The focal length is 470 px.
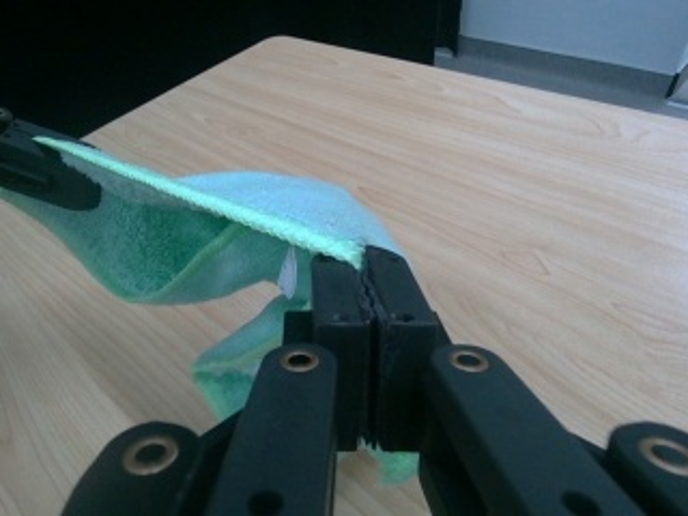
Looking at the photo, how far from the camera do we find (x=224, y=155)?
44.1 centimetres

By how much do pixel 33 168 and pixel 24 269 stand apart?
223 millimetres

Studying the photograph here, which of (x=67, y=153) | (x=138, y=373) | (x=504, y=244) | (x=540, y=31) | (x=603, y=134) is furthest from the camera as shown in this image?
(x=540, y=31)

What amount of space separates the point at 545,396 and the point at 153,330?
0.774 ft

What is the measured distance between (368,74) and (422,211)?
0.245m

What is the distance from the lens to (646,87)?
151.2 centimetres

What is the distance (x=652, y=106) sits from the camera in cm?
147.5

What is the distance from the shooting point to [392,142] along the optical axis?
42.1cm

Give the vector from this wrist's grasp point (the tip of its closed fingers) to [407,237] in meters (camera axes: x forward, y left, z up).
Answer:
(0.224, -0.043, 0.021)

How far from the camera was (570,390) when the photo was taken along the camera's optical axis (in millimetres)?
246

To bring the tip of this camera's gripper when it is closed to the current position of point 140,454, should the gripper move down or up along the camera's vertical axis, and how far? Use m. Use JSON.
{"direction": "down", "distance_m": 0.017}

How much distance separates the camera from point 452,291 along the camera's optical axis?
0.298 meters

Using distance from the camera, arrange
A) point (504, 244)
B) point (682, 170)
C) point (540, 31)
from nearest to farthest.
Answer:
point (504, 244), point (682, 170), point (540, 31)

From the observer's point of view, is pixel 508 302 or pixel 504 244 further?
pixel 504 244

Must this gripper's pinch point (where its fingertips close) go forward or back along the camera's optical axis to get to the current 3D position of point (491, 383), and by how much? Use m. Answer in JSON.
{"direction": "back", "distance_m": 0.046}

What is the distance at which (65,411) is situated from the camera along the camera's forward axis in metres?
0.265

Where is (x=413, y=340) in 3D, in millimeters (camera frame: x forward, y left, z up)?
(77, -11, -13)

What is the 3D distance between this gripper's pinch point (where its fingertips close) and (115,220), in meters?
0.137

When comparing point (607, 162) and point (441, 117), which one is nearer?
point (607, 162)

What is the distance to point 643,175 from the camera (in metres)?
0.355

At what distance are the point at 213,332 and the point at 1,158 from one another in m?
0.156

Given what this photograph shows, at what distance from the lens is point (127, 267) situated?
0.672ft

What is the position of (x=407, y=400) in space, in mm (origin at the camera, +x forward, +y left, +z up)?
(79, -10, -24)

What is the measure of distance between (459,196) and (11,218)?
0.398 meters

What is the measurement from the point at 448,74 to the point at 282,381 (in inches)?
19.70

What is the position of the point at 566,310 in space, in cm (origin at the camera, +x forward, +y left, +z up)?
(28.0, -12.9, -3.1)

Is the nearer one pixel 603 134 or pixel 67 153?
pixel 67 153
